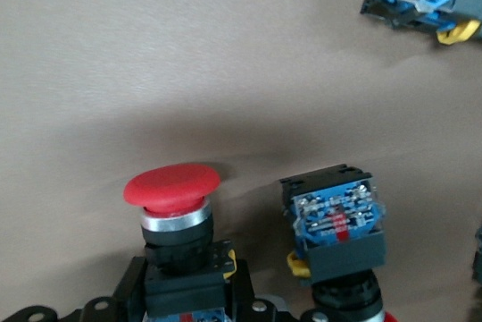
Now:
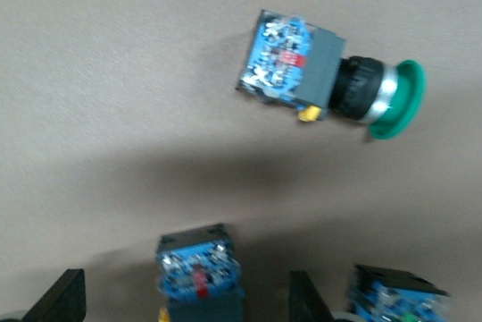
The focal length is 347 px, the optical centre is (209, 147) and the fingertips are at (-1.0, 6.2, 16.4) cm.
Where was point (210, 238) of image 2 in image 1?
[348, 177]
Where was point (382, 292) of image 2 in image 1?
out of view
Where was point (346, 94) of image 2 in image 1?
out of view
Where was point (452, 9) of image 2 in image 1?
out of view
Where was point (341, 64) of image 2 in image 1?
out of view
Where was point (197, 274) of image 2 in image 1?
[338, 215]
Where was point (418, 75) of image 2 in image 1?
out of view
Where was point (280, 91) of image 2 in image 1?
[436, 5]
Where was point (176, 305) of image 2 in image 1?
[314, 249]
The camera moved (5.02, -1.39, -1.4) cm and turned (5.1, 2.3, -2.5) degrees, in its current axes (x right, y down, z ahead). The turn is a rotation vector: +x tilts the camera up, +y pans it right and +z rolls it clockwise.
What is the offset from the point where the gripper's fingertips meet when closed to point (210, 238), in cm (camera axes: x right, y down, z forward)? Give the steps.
Same point in image 1: (348, 177)
Lens distortion: small
Corrected for the turn = (348, 177) rotated by (-5.1, -2.3, 2.5) degrees = (332, 213)
Parallax in x = 332 - 210 = 122 px
Pixels from centre = 332 - 209 = 123 px
Depth = (focal length * move right - pixels from centre * move ahead) / parallax = (347 * 5.02 - 123 * (-1.4)) / 122 = (1741.94 - (-172.2)) / 122 = 1914.14 / 122 = 15.7 cm
Right of the camera = (x - centre x) * depth / focal length = (210 - 209) * 15.7 / 347 = 0.0 cm
Down from the camera = (y - centre y) * depth / focal length = (238 - 147) * 15.7 / 347 = 4.1 cm
From the fingertips = (right, down, depth) - fingertips = (0.0, 4.1, 15.7) - (-1.0, 6.2, 16.4) = (1.0, -2.1, -0.7) cm
Would closing now pinch that exact spot? no
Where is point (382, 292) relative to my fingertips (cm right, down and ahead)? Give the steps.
Same point in image 1: out of view, so can't triangulate
Depth ≈ 16.5 cm
Right of the camera = (x - centre x) * depth / focal length = (382 - 209) * 16.5 / 347 = 8.2 cm
Down from the camera = (y - centre y) * depth / focal length = (292 - 147) * 16.5 / 347 = 6.9 cm
From the fingertips = (right, down, depth) - fingertips = (8.2, 6.9, 16.5) - (-1.0, 6.2, 16.4) = (9.2, 0.7, 0.1) cm
Would closing now pinch that exact spot? no
